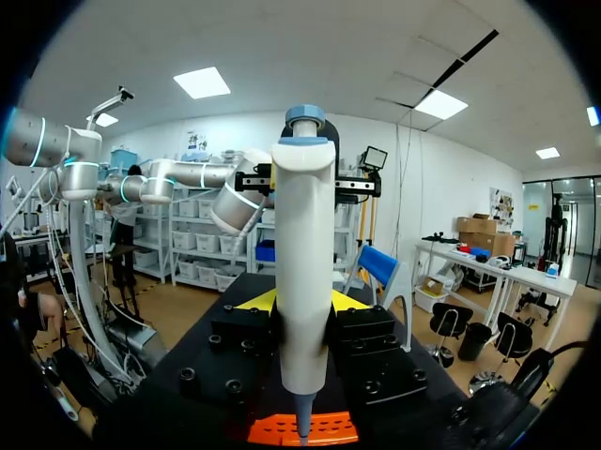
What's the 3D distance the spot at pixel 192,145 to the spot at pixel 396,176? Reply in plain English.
The spot at pixel 192,145 and the spot at pixel 396,176 sit about 10.7 feet from each other.

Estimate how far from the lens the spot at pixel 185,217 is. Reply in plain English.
The range from the camera to the spot at pixel 185,217 is 7.3 feet.

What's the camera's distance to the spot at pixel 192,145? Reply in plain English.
The distance from the camera to the spot at pixel 192,145 is 8.8 feet.

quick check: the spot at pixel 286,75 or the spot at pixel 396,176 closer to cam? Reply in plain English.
Looking at the spot at pixel 286,75 and the spot at pixel 396,176, the camera sits closer to the spot at pixel 286,75.

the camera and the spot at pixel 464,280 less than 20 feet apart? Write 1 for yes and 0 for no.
1

